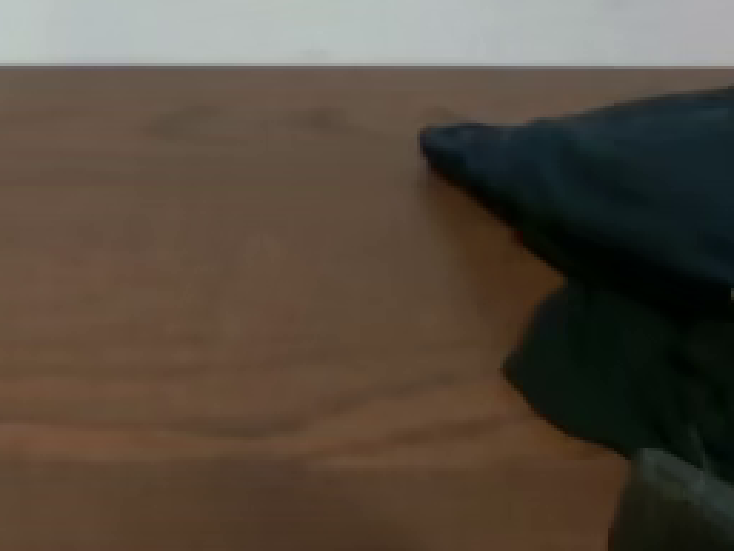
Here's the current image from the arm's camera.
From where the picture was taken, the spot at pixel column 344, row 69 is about six hundred seventeen millimetres away.
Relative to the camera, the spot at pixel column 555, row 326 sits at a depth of four hundred millimetres.
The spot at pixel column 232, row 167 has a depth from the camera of four hundred ninety-three millimetres.
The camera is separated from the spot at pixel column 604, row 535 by three hundred twenty-six millimetres.
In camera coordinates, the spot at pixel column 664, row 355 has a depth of three hundred seventy-eight millimetres.
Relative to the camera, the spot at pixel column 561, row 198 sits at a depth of four hundred thirty-one millimetres.
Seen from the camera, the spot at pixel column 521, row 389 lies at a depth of three hundred seventy-five millimetres.
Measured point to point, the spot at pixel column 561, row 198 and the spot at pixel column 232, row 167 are one hundred sixty-seven millimetres apart.
